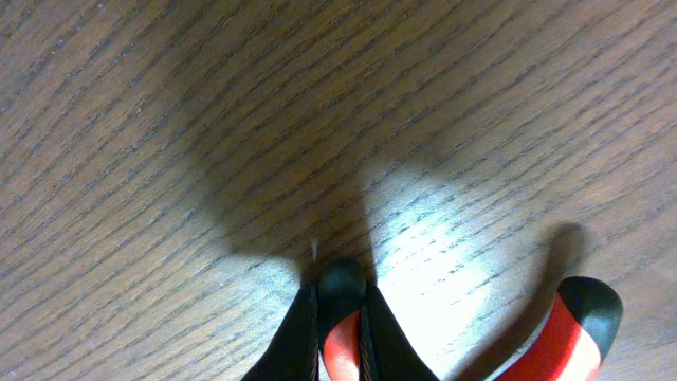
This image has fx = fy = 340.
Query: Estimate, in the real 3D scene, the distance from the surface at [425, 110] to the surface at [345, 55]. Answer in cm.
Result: Somewhere around 2.1 cm.
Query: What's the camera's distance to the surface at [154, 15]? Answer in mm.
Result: Its depth is about 68 mm.
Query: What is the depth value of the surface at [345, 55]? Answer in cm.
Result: Roughly 7.1 cm.
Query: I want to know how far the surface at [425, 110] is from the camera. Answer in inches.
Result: Maybe 3.0 in.
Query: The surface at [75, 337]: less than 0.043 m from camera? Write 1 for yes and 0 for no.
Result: 0
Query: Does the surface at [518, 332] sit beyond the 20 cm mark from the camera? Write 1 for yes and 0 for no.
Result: 0
